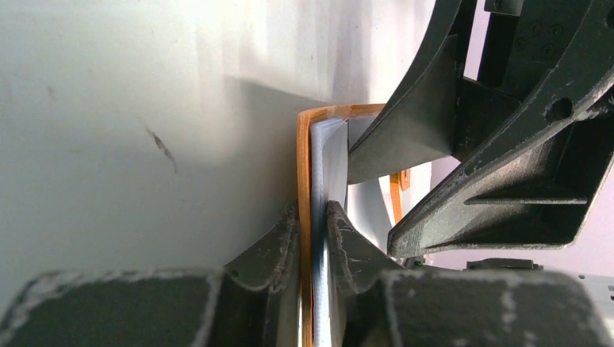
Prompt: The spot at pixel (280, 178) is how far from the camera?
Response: approx. 146 millimetres

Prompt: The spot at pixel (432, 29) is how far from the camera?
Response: approx. 180 millimetres

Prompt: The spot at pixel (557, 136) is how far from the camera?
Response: approx. 132 millimetres

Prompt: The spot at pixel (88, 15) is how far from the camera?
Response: approx. 71 millimetres

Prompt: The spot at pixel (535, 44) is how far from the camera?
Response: approx. 146 millimetres

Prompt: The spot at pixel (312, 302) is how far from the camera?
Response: approx. 130 millimetres

